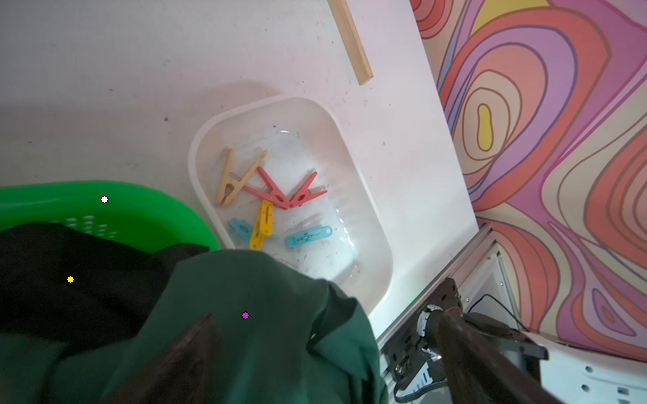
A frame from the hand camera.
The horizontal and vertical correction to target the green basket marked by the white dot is 12.7 cm left and 2.9 cm up.
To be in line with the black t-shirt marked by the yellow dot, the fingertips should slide 13.5 cm left.
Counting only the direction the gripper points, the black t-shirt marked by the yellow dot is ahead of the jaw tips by 2.6 cm.
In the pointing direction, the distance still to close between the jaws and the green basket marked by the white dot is 5.4 cm.
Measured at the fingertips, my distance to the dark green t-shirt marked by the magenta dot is 4.4 cm.
